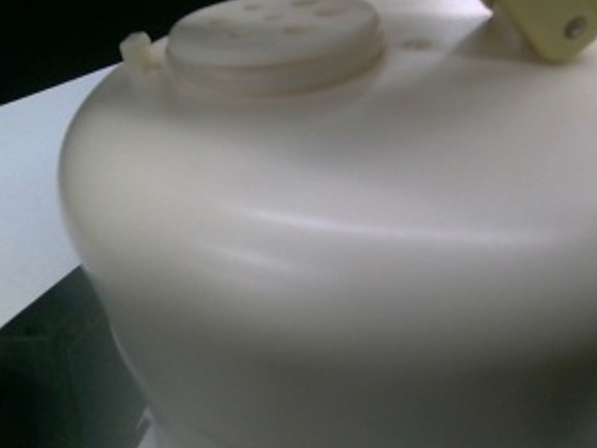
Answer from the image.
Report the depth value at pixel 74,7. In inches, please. approximately 31 in
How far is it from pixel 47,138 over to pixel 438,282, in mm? approximately 335 mm
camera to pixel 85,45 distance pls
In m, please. approximately 0.82 m
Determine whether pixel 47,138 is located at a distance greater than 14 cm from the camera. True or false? true
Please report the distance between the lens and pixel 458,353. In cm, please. approximately 5 cm
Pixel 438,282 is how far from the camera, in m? approximately 0.05 m
